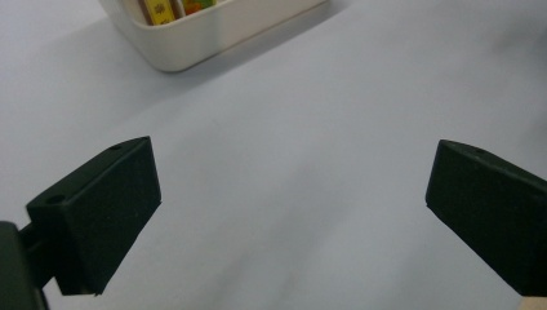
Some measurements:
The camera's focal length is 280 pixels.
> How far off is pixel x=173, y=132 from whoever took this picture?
about 21.1 cm
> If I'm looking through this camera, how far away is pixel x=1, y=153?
about 19.7 cm
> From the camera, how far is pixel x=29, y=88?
about 23.0 cm
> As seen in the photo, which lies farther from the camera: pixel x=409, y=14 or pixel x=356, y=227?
pixel x=409, y=14
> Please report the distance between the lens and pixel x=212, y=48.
about 24.1 cm
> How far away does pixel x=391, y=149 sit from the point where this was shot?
about 21.0 cm
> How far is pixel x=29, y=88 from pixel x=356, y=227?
about 27.9 cm
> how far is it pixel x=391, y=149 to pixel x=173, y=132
about 16.4 cm
